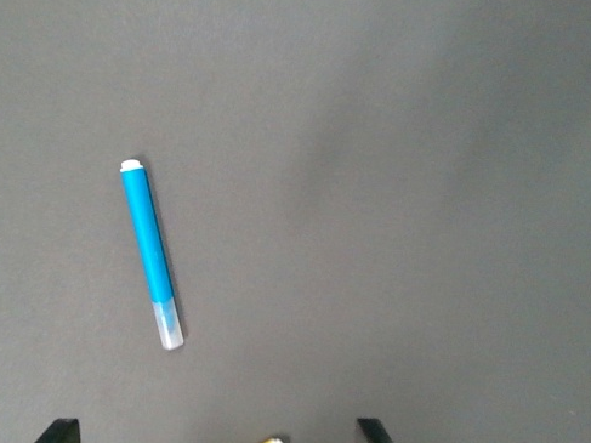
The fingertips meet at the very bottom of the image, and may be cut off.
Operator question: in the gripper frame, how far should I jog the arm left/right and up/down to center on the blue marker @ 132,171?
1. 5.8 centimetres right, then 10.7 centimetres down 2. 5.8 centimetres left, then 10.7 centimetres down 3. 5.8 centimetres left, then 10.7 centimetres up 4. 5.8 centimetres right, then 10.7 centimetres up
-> 3. 5.8 centimetres left, then 10.7 centimetres up
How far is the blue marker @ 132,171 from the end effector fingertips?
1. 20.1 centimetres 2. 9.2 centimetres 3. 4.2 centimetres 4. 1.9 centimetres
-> 1. 20.1 centimetres
